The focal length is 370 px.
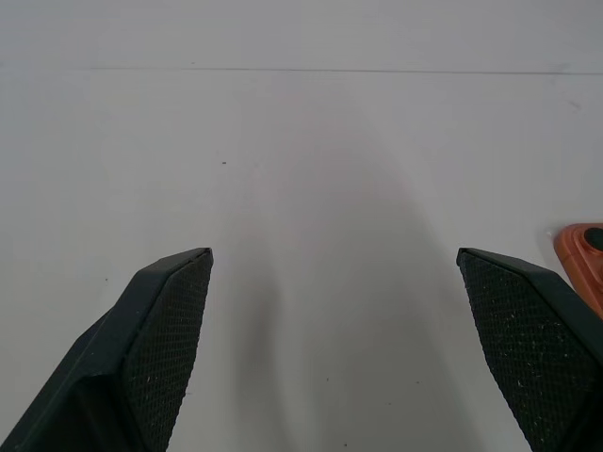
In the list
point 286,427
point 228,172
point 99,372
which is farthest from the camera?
point 228,172

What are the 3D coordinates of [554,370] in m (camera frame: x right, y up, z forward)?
(0.044, -0.025, 0.064)

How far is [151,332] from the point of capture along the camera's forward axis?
2.51 inches

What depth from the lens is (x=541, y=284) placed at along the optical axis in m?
0.071

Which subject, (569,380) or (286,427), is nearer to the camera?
(569,380)

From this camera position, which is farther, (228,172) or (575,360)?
(228,172)

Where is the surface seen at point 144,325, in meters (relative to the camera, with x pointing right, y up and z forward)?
(-0.027, -0.017, 0.062)

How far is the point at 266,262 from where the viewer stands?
6.37 inches

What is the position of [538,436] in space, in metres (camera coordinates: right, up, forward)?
(0.044, -0.039, 0.067)

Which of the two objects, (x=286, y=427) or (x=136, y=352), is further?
(x=286, y=427)

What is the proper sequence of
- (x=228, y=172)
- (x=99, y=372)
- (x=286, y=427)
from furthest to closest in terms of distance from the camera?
(x=228, y=172), (x=286, y=427), (x=99, y=372)

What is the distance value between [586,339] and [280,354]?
0.334 feet

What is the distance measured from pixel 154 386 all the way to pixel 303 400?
0.254 ft

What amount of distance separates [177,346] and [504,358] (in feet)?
0.227

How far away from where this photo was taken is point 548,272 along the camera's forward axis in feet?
0.243

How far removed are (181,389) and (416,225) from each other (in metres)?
0.130

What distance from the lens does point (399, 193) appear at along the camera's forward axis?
185mm

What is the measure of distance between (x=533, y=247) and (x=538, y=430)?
0.129m

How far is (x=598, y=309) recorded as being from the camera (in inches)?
5.87

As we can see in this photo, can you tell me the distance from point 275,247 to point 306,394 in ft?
0.206

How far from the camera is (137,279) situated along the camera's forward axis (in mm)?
73

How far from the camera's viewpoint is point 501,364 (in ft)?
0.264

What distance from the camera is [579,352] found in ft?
0.192
